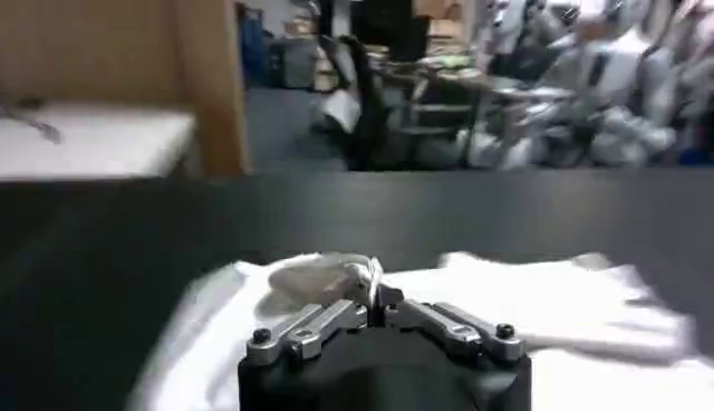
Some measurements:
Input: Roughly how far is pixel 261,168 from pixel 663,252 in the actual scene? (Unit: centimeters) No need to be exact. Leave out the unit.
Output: 280
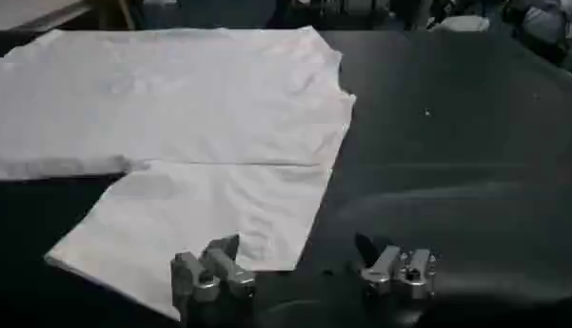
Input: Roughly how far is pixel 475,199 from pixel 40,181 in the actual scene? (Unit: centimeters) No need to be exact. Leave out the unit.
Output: 42
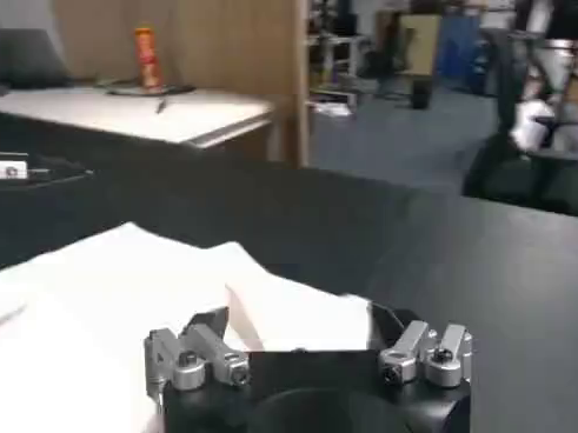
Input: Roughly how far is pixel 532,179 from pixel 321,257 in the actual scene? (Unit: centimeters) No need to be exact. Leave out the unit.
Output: 125
